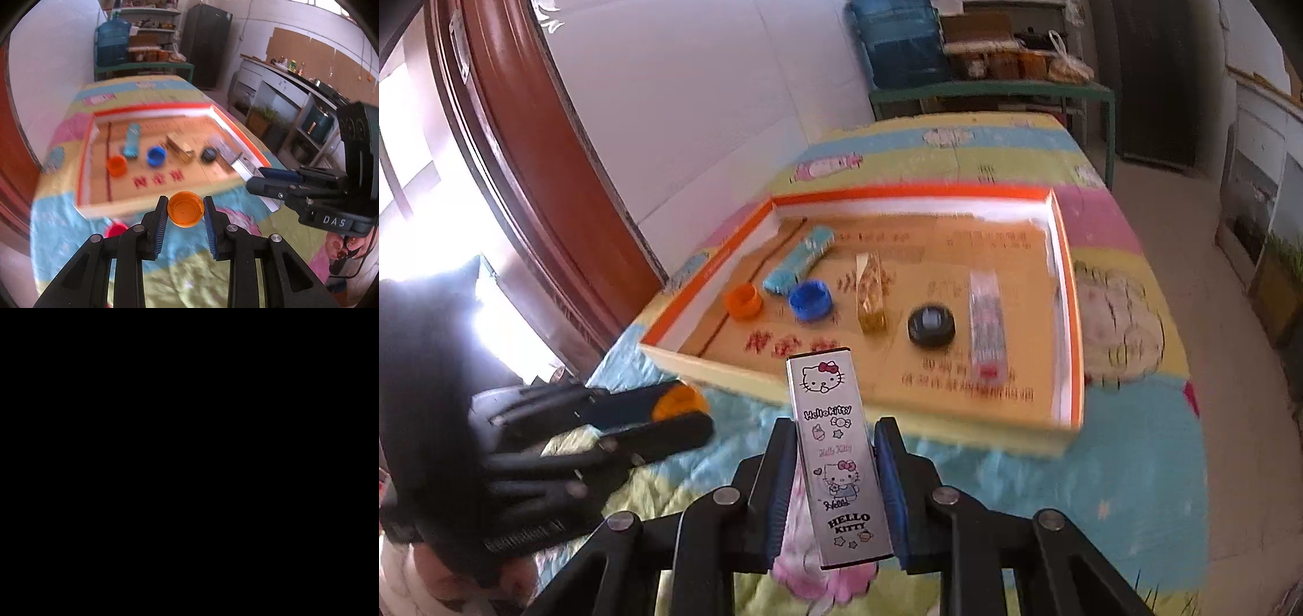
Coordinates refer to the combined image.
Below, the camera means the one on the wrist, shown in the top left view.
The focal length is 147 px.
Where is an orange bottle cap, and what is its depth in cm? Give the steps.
Location: (185, 210)
Endpoints: (185, 190), (185, 228)
Span in the image = 228 - 190 = 38 px
Real span ≈ 3.0 cm
Distance from the camera = focal length × real span / span in the image = 147 × 3.0 / 38 = 11.6 cm
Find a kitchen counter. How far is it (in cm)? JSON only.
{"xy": [279, 78], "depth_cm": 90.8}
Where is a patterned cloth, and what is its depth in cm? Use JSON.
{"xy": [180, 265], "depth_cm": 13.2}
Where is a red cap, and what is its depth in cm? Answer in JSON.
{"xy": [117, 231], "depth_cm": 13.8}
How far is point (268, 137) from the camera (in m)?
1.23
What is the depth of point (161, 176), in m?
0.21
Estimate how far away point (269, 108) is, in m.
1.33
